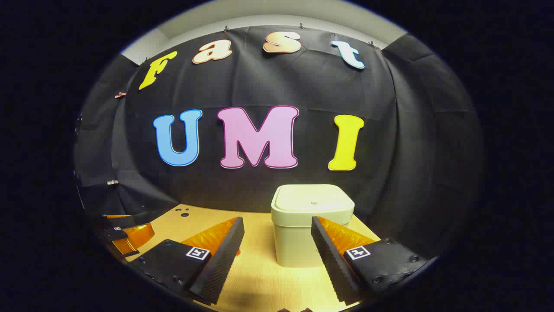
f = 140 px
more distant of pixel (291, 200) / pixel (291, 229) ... pixel (291, 200)
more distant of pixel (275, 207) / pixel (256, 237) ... pixel (256, 237)
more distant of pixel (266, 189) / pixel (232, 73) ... pixel (266, 189)
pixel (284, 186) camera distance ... 45.6 centimetres
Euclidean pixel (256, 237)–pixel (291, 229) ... 34.3 centimetres
